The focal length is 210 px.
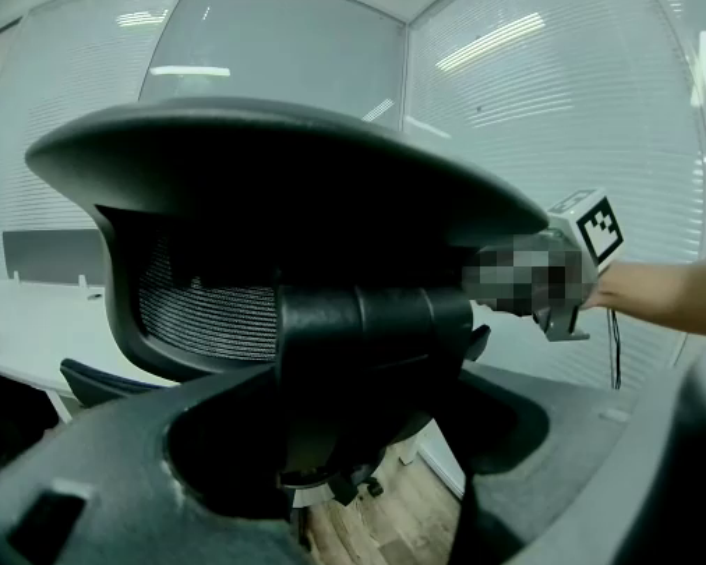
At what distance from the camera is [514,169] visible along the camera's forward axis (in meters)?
0.50

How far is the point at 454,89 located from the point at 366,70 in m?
0.50

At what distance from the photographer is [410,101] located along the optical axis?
0.86 m

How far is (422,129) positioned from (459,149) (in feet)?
0.93

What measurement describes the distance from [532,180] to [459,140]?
0.35 m

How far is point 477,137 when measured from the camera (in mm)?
588

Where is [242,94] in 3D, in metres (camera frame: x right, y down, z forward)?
(-0.488, -0.789, 0.640)

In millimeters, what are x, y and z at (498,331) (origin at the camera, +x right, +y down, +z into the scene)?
(486, 174, 616)

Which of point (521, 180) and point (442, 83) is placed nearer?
point (521, 180)

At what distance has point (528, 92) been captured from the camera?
38.0cm

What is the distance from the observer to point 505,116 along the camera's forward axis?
47.4 cm

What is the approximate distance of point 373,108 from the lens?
876 millimetres

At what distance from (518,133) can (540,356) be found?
69.9 centimetres

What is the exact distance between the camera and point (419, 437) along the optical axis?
2.942 feet

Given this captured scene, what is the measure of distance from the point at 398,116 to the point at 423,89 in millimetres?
204

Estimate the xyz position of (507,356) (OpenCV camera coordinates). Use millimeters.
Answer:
(505, 256, 587)

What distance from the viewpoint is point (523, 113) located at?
418 mm

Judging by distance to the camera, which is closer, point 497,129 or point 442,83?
point 497,129

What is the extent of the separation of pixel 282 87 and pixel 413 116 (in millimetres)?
654

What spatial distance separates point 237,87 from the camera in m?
0.62
